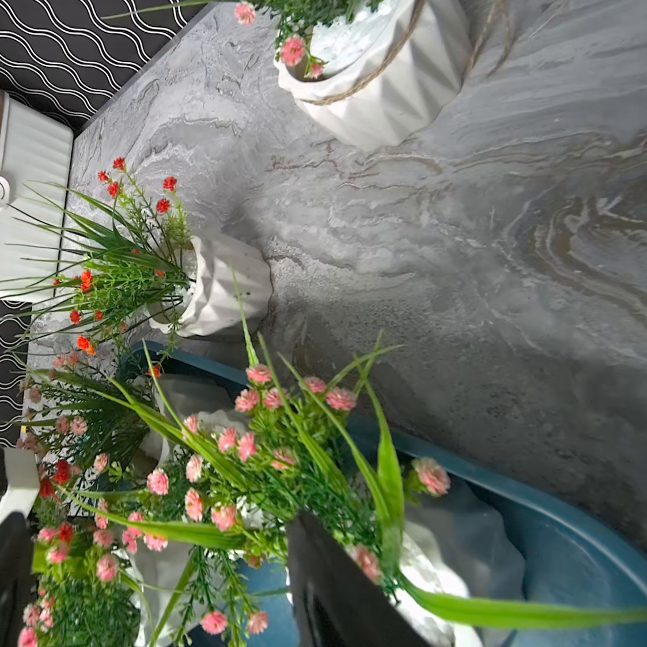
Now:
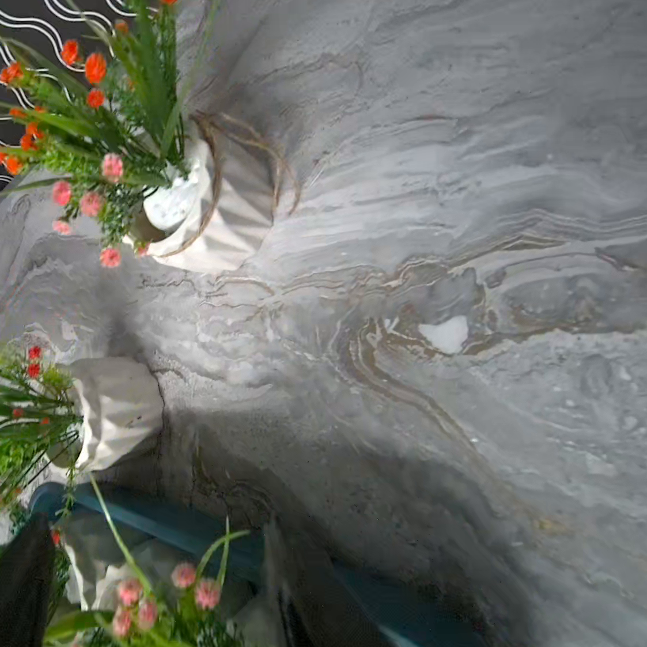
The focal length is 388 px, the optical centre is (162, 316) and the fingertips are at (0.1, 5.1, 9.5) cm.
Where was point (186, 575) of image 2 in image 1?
[316, 384]
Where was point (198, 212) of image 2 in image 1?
[388, 39]
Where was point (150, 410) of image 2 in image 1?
[260, 291]
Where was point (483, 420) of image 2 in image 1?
out of view
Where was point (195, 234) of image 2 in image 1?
[375, 70]
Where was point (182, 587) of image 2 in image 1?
[312, 392]
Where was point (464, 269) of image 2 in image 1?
out of view
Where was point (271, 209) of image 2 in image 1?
[464, 69]
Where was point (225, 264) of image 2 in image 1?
[389, 131]
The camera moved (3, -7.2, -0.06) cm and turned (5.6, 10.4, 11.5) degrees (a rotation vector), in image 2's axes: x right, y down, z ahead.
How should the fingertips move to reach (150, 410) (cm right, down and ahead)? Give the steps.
Same point in image 1: (260, 291)
Lens distortion: small, but non-square pixels can throw off triangulation
Depth by eye ~ 33.0 cm
Right of the camera ~ -1.0 cm
Down from the camera ~ 7.5 cm
Offset = (right, down, depth) - fingertips = (-1.0, 7.5, 33.0) - (0.1, 5.1, 9.5) = (-1.1, 2.4, 23.5) cm
Is that point where the fingertips would close? no
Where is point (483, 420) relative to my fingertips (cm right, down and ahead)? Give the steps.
Same point in image 1: out of view, so can't triangulate
Depth by eye ~ 19.6 cm
Right of the camera ~ 16.3 cm
Down from the camera ~ 4.9 cm
Offset = (right, down, depth) - fingertips = (16.3, 4.9, 19.6) - (0.1, 5.1, 9.5) = (16.2, -0.2, 10.1) cm
Is that point where the fingertips would close? no
